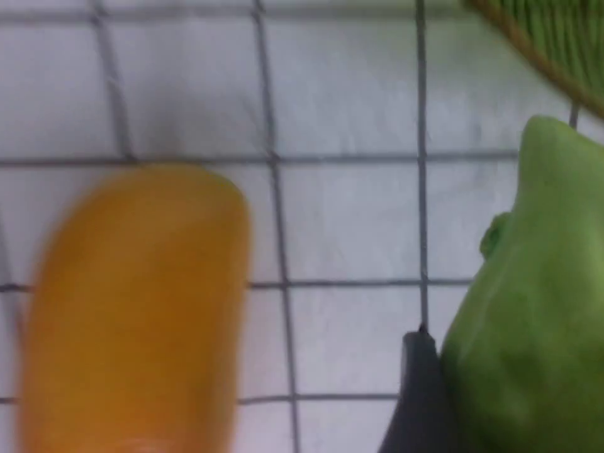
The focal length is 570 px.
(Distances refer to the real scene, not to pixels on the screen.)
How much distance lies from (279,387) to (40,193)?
94 mm

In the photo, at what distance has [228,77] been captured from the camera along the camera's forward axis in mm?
161

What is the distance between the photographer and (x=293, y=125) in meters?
0.17

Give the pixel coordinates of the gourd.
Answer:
[581,302]

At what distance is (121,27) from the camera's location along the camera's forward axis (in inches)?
6.18

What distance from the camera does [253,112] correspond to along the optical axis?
164 mm

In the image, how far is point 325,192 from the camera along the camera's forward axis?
171mm

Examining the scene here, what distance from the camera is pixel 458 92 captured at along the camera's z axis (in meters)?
0.16

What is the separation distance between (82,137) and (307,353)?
9.3 centimetres

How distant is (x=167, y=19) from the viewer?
0.510ft

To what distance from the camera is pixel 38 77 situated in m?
0.16

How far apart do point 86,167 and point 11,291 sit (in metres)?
0.05

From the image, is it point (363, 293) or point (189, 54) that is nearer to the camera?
point (189, 54)

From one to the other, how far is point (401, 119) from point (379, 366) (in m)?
0.08

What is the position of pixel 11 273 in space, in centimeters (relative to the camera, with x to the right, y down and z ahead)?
(-9.0, 1.5, 18.1)

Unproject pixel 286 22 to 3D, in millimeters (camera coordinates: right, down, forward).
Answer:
(-4, -55, 156)
